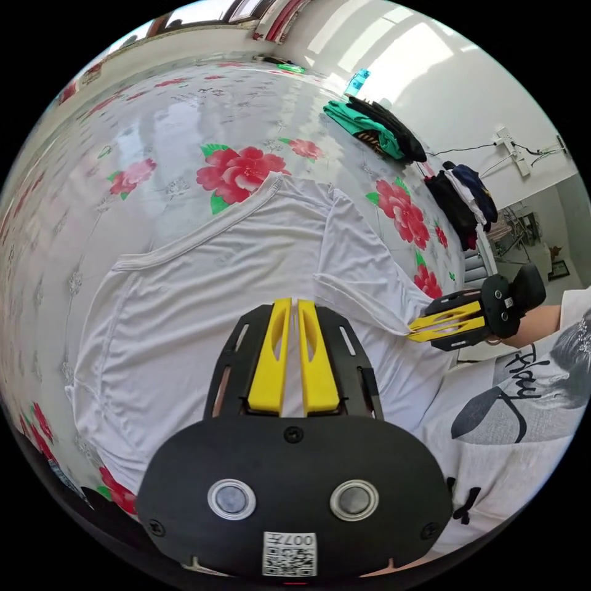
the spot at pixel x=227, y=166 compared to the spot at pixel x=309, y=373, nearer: the spot at pixel x=309, y=373
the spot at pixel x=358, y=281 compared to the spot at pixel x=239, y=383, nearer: the spot at pixel x=239, y=383
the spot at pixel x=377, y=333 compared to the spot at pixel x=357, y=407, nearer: the spot at pixel x=357, y=407
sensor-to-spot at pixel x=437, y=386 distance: 25.7 cm
